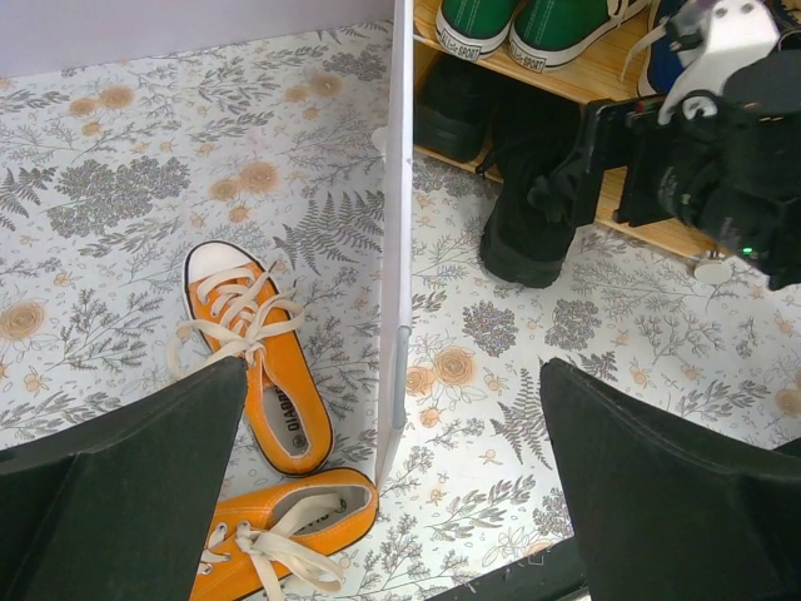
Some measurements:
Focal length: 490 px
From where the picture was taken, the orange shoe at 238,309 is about 43.4 centimeters away.
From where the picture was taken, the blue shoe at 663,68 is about 42.5 centimeters away.
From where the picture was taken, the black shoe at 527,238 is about 47.4 centimeters away.
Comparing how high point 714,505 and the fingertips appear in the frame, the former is lower.
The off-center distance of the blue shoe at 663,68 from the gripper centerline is 23.4 centimeters to the right.
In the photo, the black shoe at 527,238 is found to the right of the gripper.
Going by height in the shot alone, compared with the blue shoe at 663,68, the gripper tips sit lower.
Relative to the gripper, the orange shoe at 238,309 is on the left.
